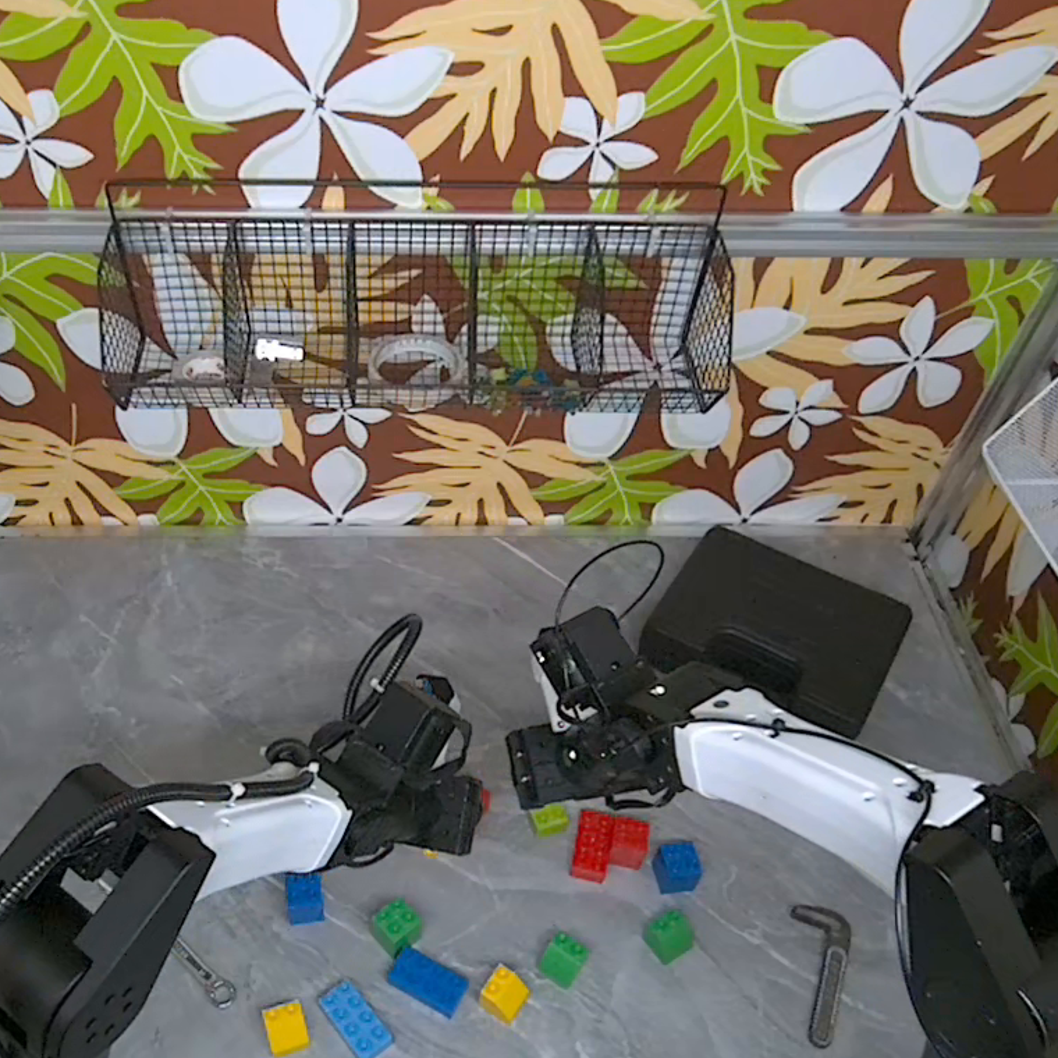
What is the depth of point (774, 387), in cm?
111.2
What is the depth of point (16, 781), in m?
1.02
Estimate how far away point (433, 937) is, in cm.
91.8
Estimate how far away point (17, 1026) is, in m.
0.51
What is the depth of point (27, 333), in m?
1.05
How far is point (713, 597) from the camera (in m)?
1.12
